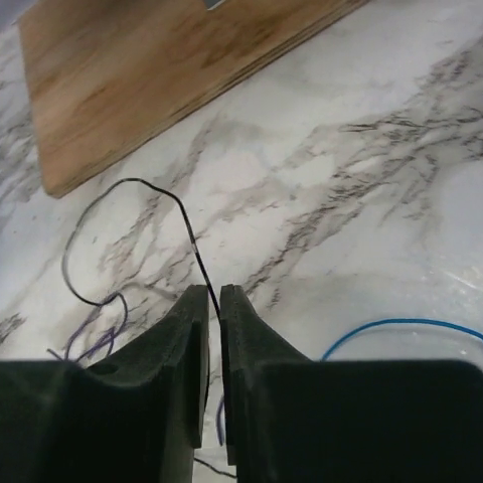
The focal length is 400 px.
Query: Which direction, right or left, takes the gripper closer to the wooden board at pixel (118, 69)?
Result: left
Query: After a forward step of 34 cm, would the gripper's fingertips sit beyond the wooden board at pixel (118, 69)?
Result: yes
